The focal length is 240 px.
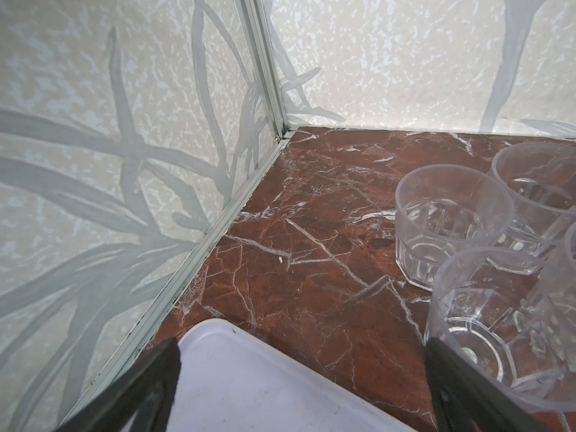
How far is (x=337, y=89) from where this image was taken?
1.502ft

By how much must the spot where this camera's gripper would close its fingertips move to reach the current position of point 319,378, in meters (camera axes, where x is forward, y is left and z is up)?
(0.113, -0.022, -0.079)

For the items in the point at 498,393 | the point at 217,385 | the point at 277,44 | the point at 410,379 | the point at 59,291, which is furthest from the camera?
the point at 277,44

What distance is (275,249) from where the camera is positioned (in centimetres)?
31.1

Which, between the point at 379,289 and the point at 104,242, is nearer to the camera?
the point at 379,289

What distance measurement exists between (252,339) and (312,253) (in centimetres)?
11.0

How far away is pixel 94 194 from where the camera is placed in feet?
0.932

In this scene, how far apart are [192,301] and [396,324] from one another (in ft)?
0.732

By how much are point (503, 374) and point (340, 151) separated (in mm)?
332

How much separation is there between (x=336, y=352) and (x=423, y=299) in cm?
9.8

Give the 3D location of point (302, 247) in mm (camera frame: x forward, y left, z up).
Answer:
(304, -19, -37)

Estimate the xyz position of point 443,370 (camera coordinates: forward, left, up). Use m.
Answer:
(0.080, -0.053, -0.049)

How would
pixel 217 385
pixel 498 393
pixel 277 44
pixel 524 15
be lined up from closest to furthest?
pixel 498 393
pixel 217 385
pixel 524 15
pixel 277 44

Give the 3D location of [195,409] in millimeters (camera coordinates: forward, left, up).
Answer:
(218, 79, -157)

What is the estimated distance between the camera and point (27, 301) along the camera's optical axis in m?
0.251

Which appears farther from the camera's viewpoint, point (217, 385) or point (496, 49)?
point (496, 49)

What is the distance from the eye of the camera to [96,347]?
1.010 ft

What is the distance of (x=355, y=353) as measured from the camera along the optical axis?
0.215m

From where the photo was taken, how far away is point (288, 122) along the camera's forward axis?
1.801 ft

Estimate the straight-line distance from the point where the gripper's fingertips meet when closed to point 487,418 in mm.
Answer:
58

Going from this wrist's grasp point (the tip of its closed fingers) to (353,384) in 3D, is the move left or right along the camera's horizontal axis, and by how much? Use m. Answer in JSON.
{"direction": "right", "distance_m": 0.050}

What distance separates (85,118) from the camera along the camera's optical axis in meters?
0.265

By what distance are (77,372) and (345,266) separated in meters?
0.326

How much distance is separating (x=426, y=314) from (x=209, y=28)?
1.496 ft

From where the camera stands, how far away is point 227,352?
0.240m

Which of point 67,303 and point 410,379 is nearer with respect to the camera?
point 410,379

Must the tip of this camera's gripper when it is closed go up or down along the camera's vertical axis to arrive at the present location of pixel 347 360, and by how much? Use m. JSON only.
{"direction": "down", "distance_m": 0.069}
